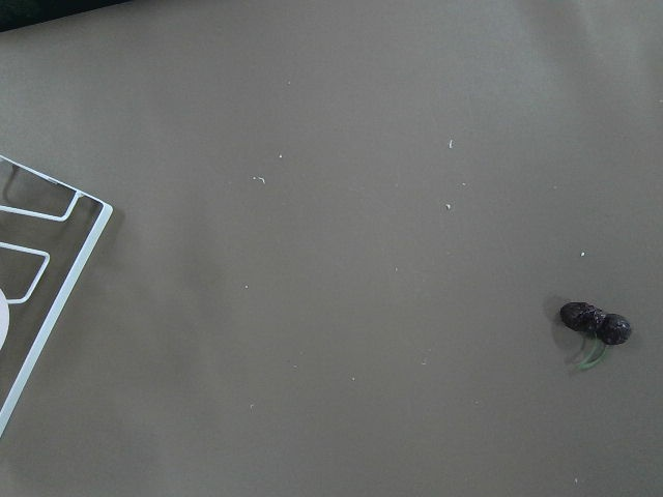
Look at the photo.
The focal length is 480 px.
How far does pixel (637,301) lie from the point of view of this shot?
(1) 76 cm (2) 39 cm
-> 2
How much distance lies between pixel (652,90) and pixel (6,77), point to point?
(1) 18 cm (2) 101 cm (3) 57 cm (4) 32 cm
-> 3
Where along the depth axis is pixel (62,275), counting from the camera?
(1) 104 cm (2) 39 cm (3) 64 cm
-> 2
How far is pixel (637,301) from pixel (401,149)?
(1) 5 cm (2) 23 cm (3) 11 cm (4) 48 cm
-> 2
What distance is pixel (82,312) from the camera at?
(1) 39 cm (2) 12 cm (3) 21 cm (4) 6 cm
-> 1
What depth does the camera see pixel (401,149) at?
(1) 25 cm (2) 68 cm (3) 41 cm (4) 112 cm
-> 3
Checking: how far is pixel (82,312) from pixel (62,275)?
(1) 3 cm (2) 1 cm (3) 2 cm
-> 1
